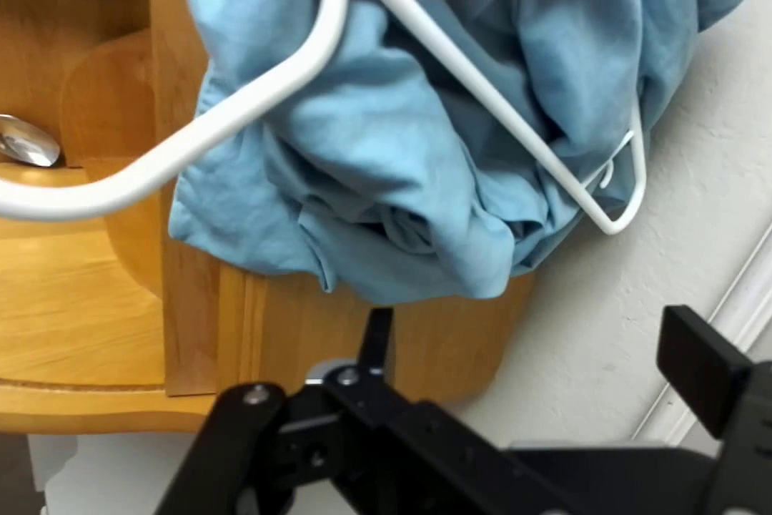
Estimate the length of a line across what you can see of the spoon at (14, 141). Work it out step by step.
True size ≈ 4.0 cm
Edge pixels: (7, 157), (25, 121)
Size in pixels = √((25 − 7)² + (157 − 121)²) = 40 px
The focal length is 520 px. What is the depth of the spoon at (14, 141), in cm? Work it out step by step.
Depth = focal length × true size / size in pixels = 520 × 4.0 / 40 = 52.0 cm
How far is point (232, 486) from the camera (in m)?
0.084
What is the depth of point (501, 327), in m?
0.415
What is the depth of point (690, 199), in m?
0.334
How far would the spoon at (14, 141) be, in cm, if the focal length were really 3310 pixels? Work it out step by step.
Depth = focal length × true size / size in pixels = 3310 × 4.0 / 40 = 331.0 cm
